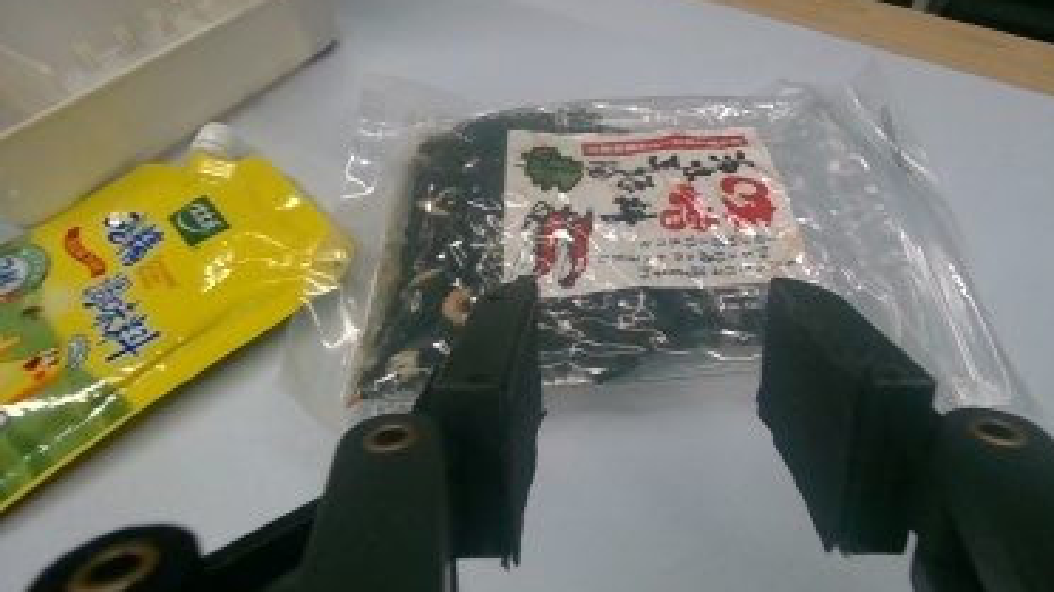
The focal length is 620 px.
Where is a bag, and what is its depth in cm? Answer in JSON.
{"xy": [638, 225], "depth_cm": 25.3}
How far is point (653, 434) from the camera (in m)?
0.226
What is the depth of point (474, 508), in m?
0.074
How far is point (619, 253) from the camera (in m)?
0.245
